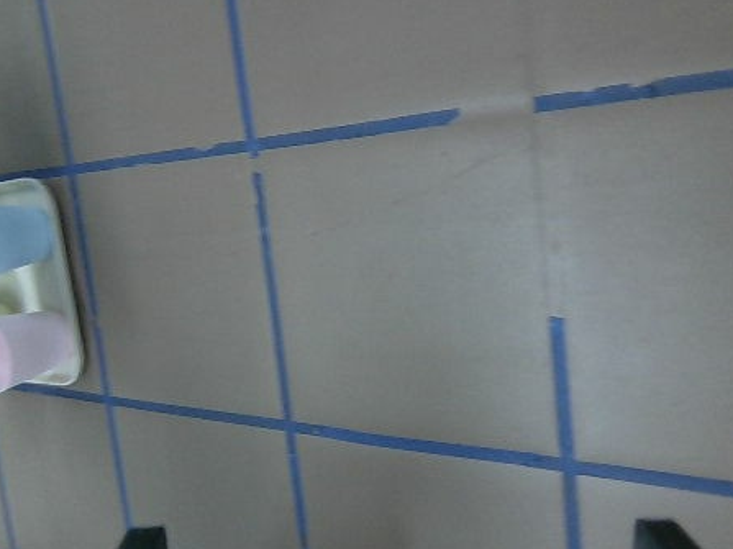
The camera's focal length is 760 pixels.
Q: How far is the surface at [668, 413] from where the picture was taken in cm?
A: 47 centimeters.
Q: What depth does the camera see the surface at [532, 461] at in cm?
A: 53 centimeters.
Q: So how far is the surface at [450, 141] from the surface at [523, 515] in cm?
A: 26 centimeters.
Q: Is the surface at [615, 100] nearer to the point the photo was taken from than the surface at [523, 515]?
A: Yes.
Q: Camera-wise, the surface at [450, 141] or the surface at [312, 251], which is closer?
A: The surface at [450, 141].
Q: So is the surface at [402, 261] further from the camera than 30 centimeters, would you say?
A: Yes.
